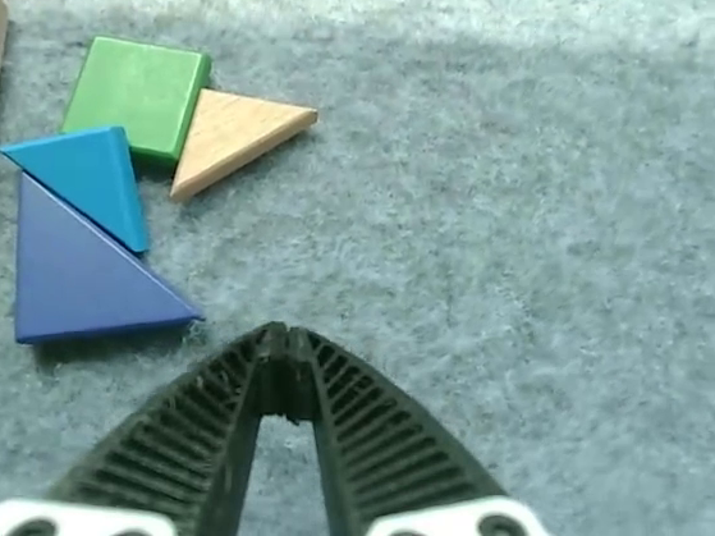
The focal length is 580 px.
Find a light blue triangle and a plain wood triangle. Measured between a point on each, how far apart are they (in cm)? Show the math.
Light blue triangle: pixel (83, 165), depth ≈ 15.4 cm
Plain wood triangle: pixel (234, 127), depth ≈ 16.3 cm
Gap across the image ≈ 4.0 cm
Depth gap = 16.3 - 15.4 = 0.9 cm
Total distance = √(gap across the image² + depth gap²) = √(4.0² + 0.9²) = 4.1 cm
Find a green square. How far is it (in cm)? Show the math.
Position in the image: (140, 88)
Edge pixels: (81, 74), (192, 114)
Apparent size = √((192 - 81)² + (114 - 74)²) = 118 px
True size ≈ 3.5 cm
Distance from the camera = focal length · true size / apparent size = 580 · 3.5 / 118 = 17.2 cm
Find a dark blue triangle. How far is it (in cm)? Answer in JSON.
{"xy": [81, 285], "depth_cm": 14.7}
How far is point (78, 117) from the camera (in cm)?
16.3
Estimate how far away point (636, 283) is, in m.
0.168
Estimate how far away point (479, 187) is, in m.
0.173
